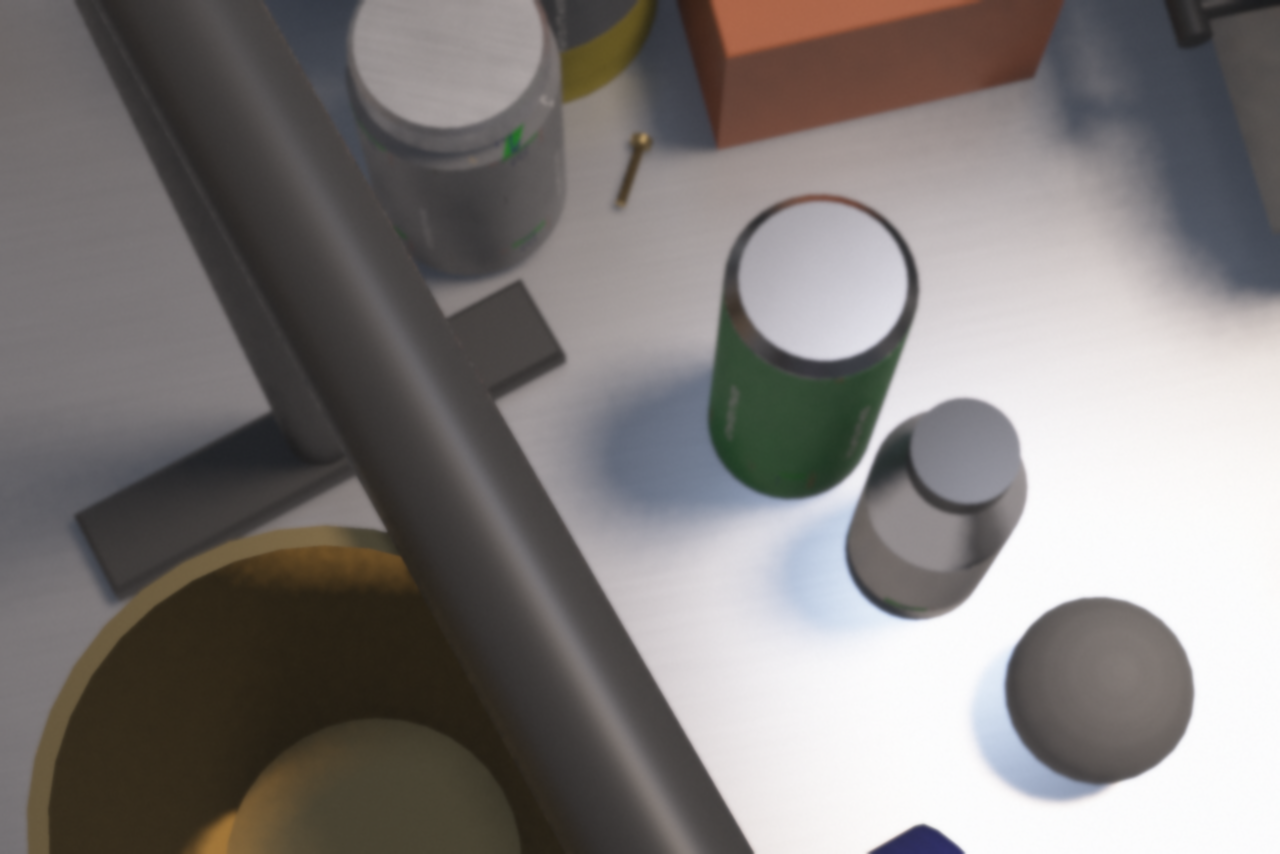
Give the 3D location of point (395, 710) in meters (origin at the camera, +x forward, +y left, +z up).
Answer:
(0.408, 0.042, -0.049)

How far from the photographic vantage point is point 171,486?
2.447 feet

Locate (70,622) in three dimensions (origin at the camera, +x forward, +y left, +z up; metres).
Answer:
(0.746, 0.178, -0.061)

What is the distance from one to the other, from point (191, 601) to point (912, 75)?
0.474 meters

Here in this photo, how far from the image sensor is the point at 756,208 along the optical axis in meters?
0.787

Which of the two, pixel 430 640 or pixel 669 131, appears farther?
pixel 669 131

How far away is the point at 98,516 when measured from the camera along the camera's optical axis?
0.743 metres

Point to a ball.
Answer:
(1100, 689)

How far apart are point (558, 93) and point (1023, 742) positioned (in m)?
0.237

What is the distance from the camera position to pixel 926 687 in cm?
74.1

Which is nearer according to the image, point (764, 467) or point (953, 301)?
point (764, 467)

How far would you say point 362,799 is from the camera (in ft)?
1.341

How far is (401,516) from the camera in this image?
0.327 metres

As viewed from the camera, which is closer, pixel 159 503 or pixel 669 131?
pixel 159 503

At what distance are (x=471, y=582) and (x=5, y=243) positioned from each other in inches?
19.79

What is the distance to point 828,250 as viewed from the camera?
64.0cm

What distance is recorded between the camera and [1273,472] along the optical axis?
0.762m

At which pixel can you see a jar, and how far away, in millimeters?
(460, 126), 671 millimeters

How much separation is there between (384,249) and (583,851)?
0.292 ft
